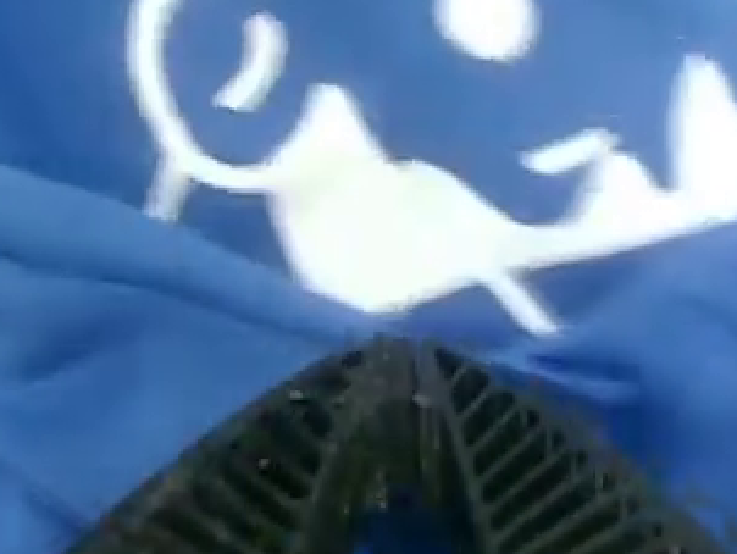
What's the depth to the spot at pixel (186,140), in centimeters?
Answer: Approximately 12.9 centimeters.
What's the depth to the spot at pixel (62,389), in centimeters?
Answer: Approximately 13.0 centimeters.
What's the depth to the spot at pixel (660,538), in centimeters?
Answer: Approximately 9.7 centimeters.
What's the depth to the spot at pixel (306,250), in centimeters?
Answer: Approximately 12.9 centimeters.
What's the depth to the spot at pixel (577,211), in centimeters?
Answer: Approximately 12.4 centimeters.
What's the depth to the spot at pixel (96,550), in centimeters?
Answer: Approximately 9.8 centimeters.
